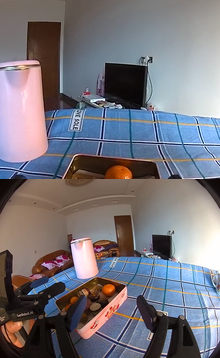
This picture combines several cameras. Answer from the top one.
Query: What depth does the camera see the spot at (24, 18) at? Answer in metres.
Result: The camera is 3.667 metres from the spot at (24, 18).
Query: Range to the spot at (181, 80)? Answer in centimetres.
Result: Somewhere near 154.9 centimetres.
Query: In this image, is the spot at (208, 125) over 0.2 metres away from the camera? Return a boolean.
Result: true
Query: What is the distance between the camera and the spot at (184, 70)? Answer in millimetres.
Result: Estimated at 1510 millimetres.
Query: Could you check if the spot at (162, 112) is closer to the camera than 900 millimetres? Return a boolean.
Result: true
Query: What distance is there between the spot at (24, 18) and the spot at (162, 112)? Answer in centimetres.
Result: They're about 431.5 centimetres apart.
